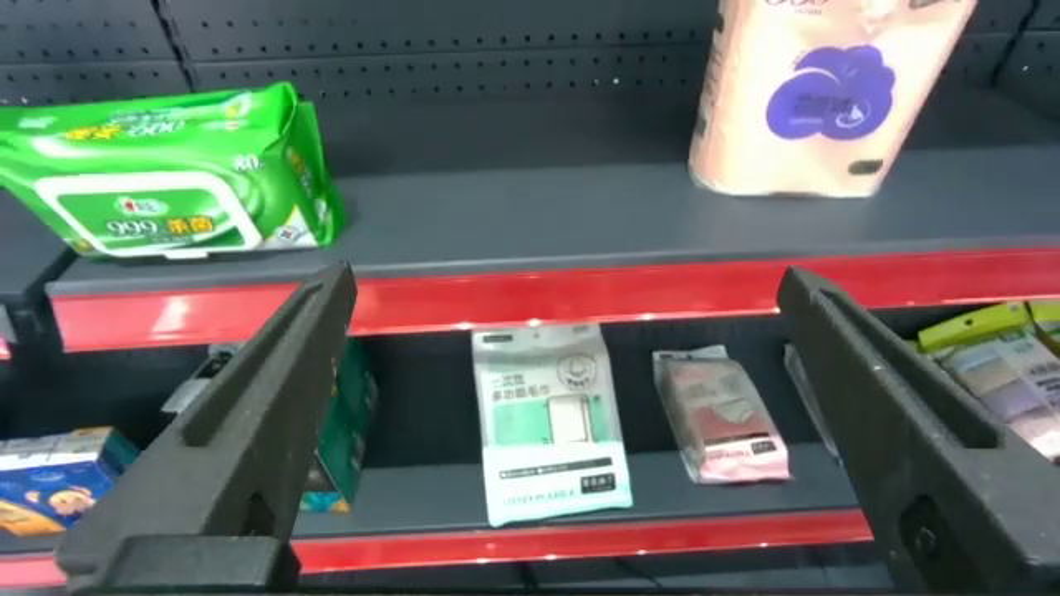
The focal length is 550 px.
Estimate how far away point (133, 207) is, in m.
0.350
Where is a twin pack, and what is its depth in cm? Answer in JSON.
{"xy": [183, 176], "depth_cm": 33.3}
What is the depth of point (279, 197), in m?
0.357
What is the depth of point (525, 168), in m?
0.482
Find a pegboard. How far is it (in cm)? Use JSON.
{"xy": [53, 30], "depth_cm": 56.0}
